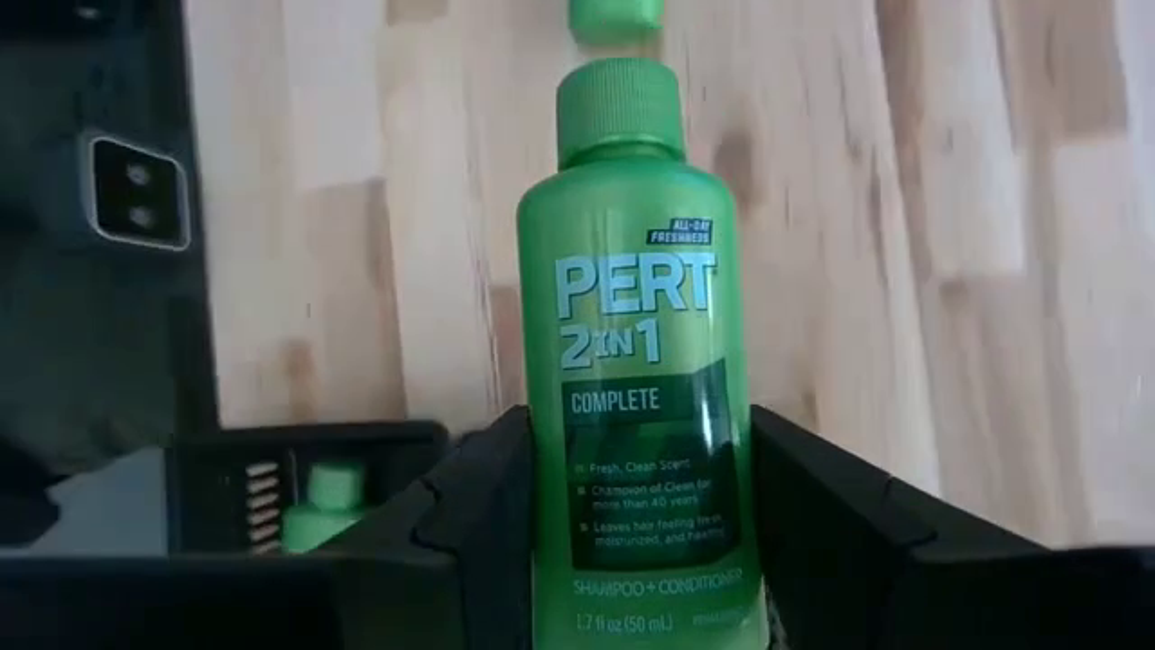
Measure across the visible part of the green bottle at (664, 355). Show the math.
Physical span ~ 3.3 cm
Endpoints: (527, 361), (742, 352)
Span in pixels = sqrt((742 - 527)**2 + (361 - 352)**2) = 215 px
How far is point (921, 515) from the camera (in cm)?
6.4
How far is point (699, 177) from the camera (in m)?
0.092
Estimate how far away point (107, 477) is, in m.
0.276
